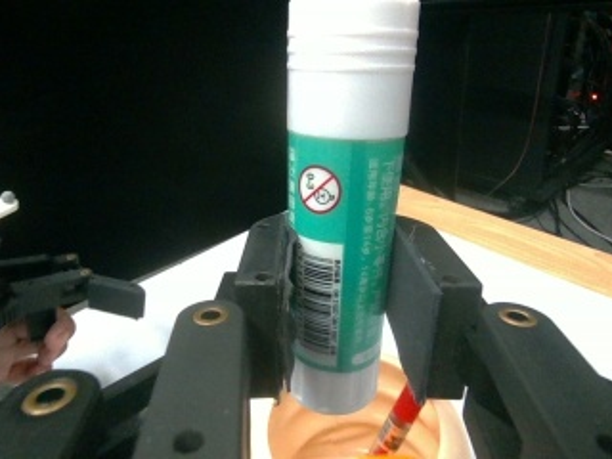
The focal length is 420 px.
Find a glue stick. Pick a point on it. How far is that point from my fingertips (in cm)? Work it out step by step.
Where the fingertips would meet: pixel (330, 253), depth ≈ 11.2 cm
Glue stick: pixel (350, 35), depth ≈ 7.3 cm
Ahead = object depth - fingertip depth = 7.3 - 11.2 = -3.9 cm
Right of the fingertips ≈ 0.1 cm
Down from the fingertips ≈ -4.1 cm
Straight-line distance = sqrt(ahead^2 + right^2 + down^2) = sqrt((-3.9)^2 + 0.1^2 + (-4.1)^2) = 5.7 cm
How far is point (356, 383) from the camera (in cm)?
10.5
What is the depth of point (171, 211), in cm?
98.9
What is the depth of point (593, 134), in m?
1.70
